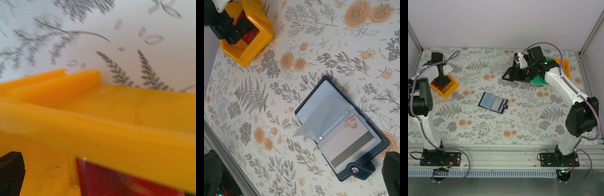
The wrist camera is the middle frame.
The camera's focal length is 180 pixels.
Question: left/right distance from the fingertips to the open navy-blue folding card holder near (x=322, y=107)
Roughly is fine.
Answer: 30 mm right

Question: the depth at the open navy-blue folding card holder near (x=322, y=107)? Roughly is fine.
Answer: 281 mm

